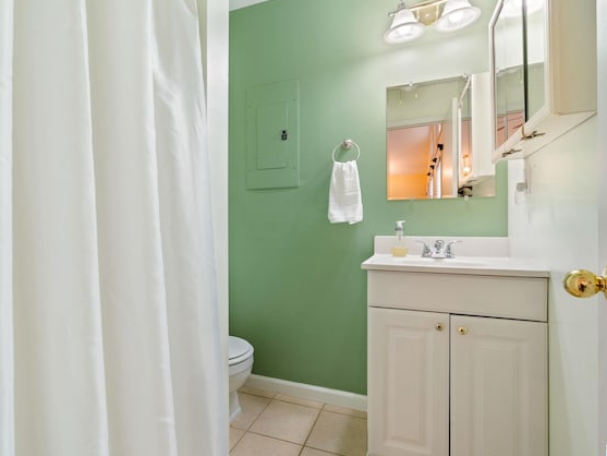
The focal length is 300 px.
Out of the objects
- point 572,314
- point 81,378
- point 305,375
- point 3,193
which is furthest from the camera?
point 305,375

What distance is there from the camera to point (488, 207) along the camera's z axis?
4.97ft

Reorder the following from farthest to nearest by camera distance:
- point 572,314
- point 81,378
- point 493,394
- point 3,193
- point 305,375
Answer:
point 305,375
point 493,394
point 572,314
point 81,378
point 3,193

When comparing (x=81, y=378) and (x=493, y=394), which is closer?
(x=81, y=378)

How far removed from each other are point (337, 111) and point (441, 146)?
61 cm

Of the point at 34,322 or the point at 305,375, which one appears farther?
the point at 305,375

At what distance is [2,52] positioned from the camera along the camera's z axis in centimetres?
32

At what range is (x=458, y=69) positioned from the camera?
5.10ft

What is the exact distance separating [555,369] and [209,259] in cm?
114

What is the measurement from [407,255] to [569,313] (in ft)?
2.40

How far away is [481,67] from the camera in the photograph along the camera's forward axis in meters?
1.52

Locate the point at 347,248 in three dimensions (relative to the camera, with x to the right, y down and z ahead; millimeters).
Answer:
(249, 116, 1721)

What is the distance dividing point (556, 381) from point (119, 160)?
1349 mm

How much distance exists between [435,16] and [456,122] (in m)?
0.56

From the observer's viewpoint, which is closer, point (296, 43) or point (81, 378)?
point (81, 378)

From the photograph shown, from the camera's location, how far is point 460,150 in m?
1.56

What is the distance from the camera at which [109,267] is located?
0.45m

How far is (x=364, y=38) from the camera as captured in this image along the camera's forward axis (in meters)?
1.70

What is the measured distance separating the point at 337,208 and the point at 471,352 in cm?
89

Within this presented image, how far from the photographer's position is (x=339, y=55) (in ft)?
5.72

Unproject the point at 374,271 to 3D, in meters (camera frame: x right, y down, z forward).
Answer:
(0.29, 0.18, 1.24)

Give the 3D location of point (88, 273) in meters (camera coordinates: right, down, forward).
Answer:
(-0.28, 0.06, 0.38)

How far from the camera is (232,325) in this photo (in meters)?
1.99
